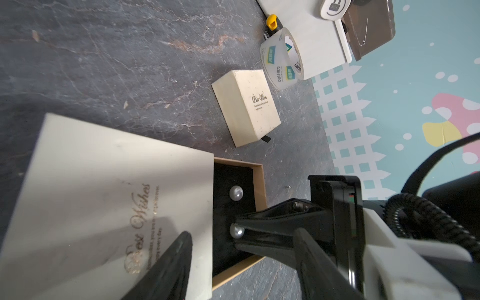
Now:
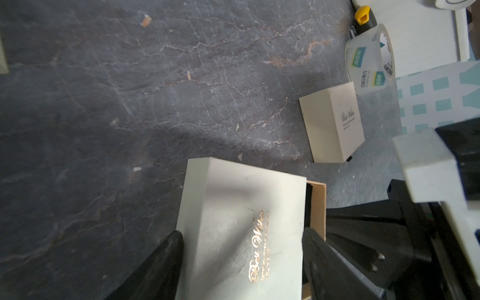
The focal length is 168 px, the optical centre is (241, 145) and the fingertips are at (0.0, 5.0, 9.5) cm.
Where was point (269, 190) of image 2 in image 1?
[158, 163]
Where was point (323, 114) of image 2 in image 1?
[233, 95]
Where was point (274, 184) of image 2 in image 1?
[166, 156]
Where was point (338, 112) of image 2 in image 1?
[247, 93]
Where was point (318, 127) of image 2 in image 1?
[232, 110]
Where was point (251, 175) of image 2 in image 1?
[127, 143]
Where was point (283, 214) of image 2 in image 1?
[181, 190]
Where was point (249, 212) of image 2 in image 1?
[124, 187]
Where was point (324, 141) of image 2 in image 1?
[238, 122]
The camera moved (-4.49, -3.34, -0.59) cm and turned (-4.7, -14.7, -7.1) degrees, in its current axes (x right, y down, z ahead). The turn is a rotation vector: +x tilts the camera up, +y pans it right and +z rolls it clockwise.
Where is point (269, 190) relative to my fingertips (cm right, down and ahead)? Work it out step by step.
Same point in image 1: (158, 163)
Lens distortion: small
Without the rotation = (158, 163) rotated by (4.7, 14.7, 7.1) degrees = (206, 141)
Parallax in x = 206 − 269 = -63 px
Pixels from centre = 206 − 241 = -35 px
Depth = (focal length × move right − pixels from centre × move ahead) ÷ parallax = (168 × (-4.49) − (-35) × (-0.59)) ÷ (-63) = (-754.32 − 20.65) ÷ (-63) = -774.97 ÷ (-63) = 12.3 cm
Right of the camera ≈ 2.0 cm
Down from the camera ≈ 3.1 cm
From the fingertips = (right, down, depth) − fingertips = (2.0, 3.1, 12.3) − (0.0, 5.0, 9.5) = (2.0, -1.9, 2.8) cm
Between the fingers? no
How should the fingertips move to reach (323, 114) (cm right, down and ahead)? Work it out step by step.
Same point in image 1: (233, 95)
Lens distortion: small
Without the rotation = (233, 95) rotated by (4.7, 14.7, 7.1) degrees = (285, 80)
Parallax in x = 285 − 323 = -38 px
Pixels from centre = 285 − 241 = 44 px
Depth = (focal length × move right − pixels from centre × move ahead) ÷ parallax = (168 × (-4.49) − 44 × (-0.59)) ÷ (-38) = (-754.32 − (-25.96)) ÷ (-38) = -728.36 ÷ (-38) = 19.2 cm
Right of the camera = (x − centre x) × depth ÷ focal length = (323 − 241) × 19.2 ÷ 168 = 9.4 cm
Down from the camera = (y − centre y) × depth ÷ focal length = (114 − 145) × 19.2 ÷ 168 = -3.5 cm
From the fingertips = (right, down, depth) − fingertips = (9.4, -3.5, 19.2) − (0.0, 5.0, 9.5) = (9.4, -8.5, 9.7) cm
Between the fingers? no
